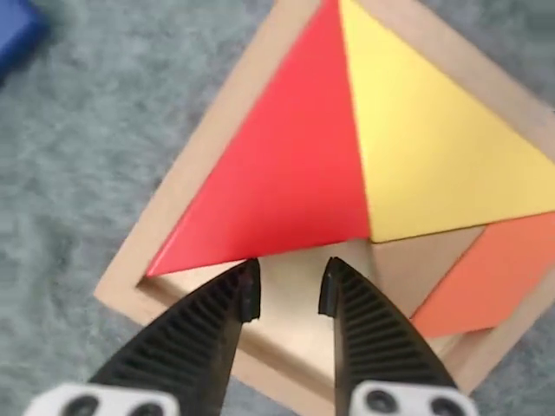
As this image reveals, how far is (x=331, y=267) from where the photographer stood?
0.382ft

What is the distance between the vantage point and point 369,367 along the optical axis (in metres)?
0.083

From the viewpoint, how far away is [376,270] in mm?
121

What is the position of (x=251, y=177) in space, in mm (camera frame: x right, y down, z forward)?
(-10, -9, 112)

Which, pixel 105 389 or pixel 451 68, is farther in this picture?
pixel 451 68

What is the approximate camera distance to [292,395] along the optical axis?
131 millimetres

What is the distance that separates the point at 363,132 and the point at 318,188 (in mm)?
20

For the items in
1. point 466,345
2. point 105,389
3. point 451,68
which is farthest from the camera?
point 466,345

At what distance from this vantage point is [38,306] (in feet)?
0.421

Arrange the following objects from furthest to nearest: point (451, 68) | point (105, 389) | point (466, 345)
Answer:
point (466, 345), point (451, 68), point (105, 389)

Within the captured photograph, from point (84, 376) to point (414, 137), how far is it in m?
0.133

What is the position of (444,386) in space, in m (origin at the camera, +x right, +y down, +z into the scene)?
(0.031, 0.035, 0.078)

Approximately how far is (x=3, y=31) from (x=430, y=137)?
0.118 metres

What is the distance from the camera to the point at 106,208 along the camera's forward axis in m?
0.122

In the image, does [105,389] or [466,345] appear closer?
[105,389]

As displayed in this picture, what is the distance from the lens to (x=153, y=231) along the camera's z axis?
11.5 cm

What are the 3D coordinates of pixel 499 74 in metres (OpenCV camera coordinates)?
(0.059, -0.037, 0.109)

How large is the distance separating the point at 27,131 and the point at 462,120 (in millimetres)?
126

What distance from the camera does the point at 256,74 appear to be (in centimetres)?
10.6

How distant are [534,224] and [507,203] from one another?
0.038ft

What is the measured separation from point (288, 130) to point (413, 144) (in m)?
0.036

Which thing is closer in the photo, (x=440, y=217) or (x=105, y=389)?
(x=105, y=389)

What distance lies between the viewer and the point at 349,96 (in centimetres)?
10.8
